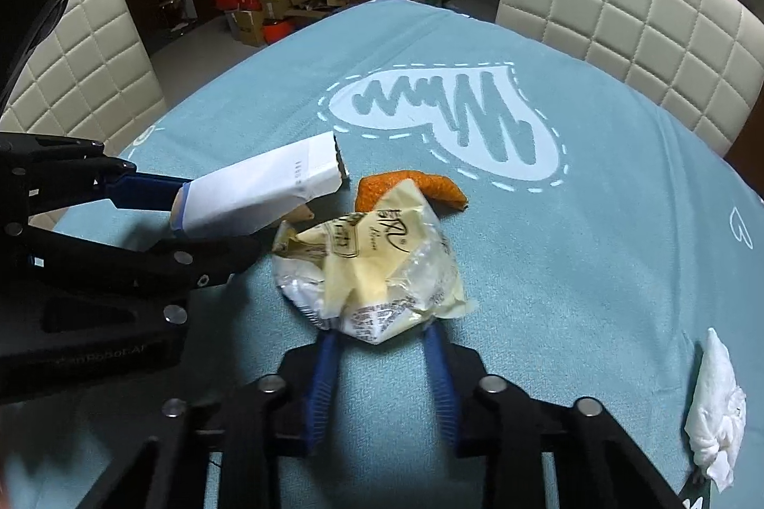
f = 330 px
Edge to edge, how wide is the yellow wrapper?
About 2.3 in
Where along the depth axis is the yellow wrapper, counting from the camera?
About 4.2 in
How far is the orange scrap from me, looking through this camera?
About 5.6 in
